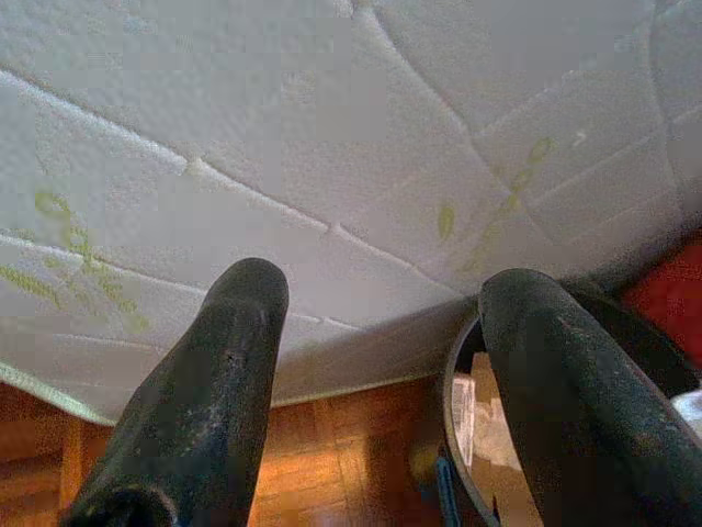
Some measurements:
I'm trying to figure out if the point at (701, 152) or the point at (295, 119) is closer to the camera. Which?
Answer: The point at (295, 119)
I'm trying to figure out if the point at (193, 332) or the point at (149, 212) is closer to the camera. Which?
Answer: The point at (193, 332)
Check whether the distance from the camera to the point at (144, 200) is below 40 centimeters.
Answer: Yep
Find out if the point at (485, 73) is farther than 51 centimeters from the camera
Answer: Nope
